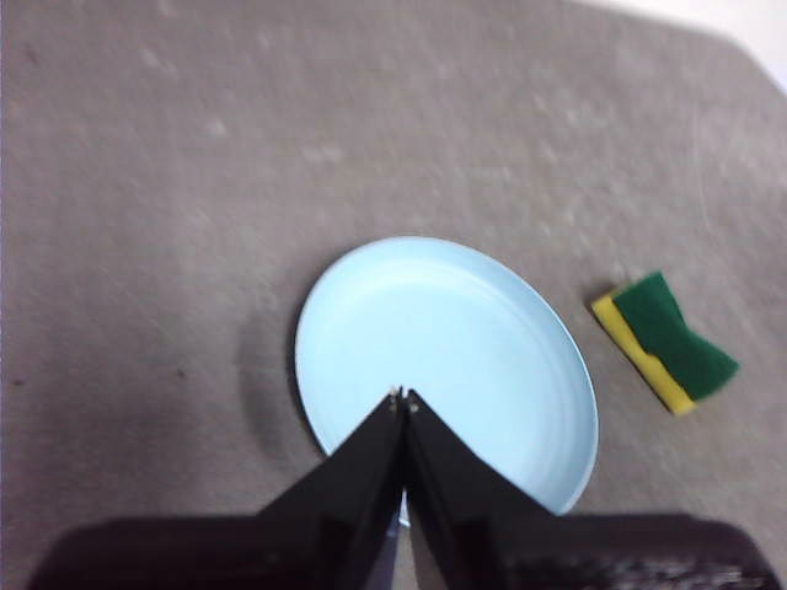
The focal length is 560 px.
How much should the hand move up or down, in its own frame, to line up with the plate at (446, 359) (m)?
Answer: In gripper coordinates, the vertical correction needed to align with the plate at (446, 359) is 0.099 m down.
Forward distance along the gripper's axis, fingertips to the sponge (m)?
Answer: Only counting the approach direction, the sponge is forward of the fingertip plane by 0.281 m.
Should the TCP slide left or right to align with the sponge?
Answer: Measured against the claw, the sponge lies right.
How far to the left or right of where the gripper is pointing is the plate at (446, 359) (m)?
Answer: Seen from the wrist camera, the plate is offset from the fingertips by 0.030 m right.
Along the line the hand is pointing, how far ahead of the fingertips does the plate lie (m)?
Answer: Depth-wise, along the approach, the plate lies in front of the fingers by 0.221 m.
